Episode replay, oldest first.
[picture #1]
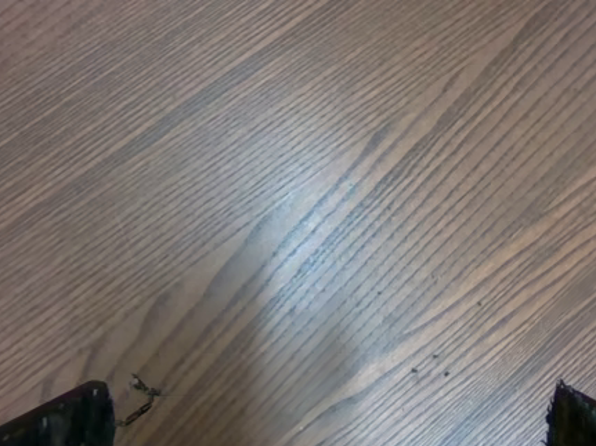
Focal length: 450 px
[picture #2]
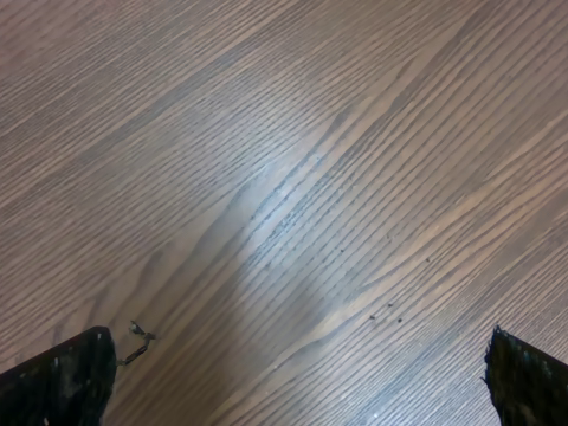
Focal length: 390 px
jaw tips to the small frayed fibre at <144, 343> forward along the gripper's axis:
13.7 cm
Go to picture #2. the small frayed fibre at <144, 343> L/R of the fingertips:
left
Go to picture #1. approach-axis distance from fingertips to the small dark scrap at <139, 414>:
13.2 cm
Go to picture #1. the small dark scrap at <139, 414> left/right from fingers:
left: 12.2 cm
